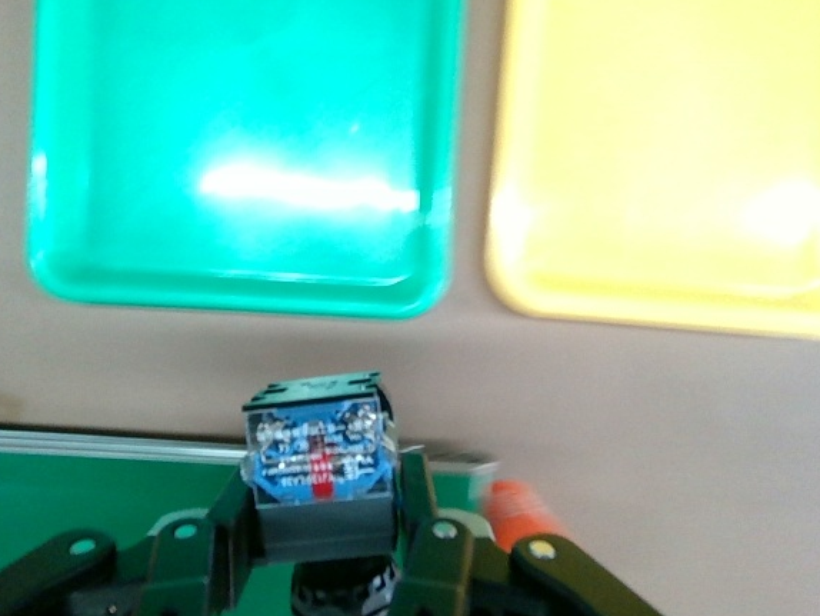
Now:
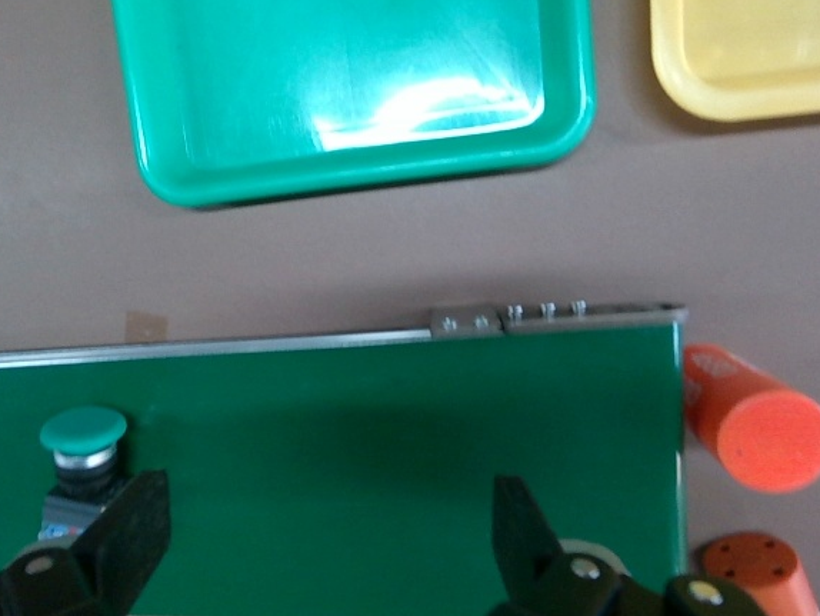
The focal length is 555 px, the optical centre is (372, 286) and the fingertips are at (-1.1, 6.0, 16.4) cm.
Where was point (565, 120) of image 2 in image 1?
[420, 291]
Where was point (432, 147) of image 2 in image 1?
[307, 291]
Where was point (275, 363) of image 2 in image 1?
[129, 471]
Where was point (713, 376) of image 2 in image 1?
[509, 512]
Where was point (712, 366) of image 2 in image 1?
[510, 502]
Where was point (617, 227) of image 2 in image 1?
[451, 377]
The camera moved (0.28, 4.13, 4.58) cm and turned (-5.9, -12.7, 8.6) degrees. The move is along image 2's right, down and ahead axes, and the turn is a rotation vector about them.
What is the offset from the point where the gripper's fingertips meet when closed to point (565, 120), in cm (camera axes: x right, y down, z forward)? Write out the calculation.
Same point in image 1: (420, 291)
Lens distortion: small
Without the rotation = (420, 291) rotated by (5.9, 12.7, -8.6) degrees = (545, 215)
Shift in y = 215 - 120 = 95 px
Pixels from centre = 215 - 286 = -71 px
Depth = (focal length * move down - pixels from centre * move ahead) / shift = (555 * 4.13 - (-71) * 4.58) / 95 = (2292.15 - (-325.18)) / 95 = 2617.33 / 95 = 27.6 cm
Right of the camera = (x - centre x) * depth / focal length = (565 - 372) * 27.6 / 555 = 9.6 cm
Down from the camera = (y - centre y) * depth / focal length = (120 - 286) * 27.6 / 555 = -8.3 cm
From the fingertips = (right, down, depth) - fingertips = (9.6, -8.3, 27.6) - (-1.1, 6.0, 16.4) = (10.7, -14.3, 11.2) cm
Is that point where the fingertips would close? no
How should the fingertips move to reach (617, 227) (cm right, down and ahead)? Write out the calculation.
Same point in image 1: (451, 377)
Lens distortion: small
Without the rotation = (451, 377) rotated by (5.9, 12.7, -8.6) degrees = (590, 300)
Shift in y = 300 - 227 = 73 px
Pixels from centre = 300 - 286 = 14 px
Depth = (focal length * move down - pixels from centre * move ahead) / shift = (555 * 4.13 - 14 * 4.58) / 73 = (2292.15 - 64.12) / 73 = 2228.03 / 73 = 30.5 cm
Right of the camera = (x - centre x) * depth / focal length = (617 - 372) * 30.5 / 555 = 13.5 cm
Down from the camera = (y - centre y) * depth / focal length = (227 - 286) * 30.5 / 555 = -3.2 cm
From the fingertips = (right, down, depth) - fingertips = (13.5, -3.2, 30.5) - (-1.1, 6.0, 16.4) = (14.6, -9.2, 14.1) cm
Is that point where the fingertips would close? no
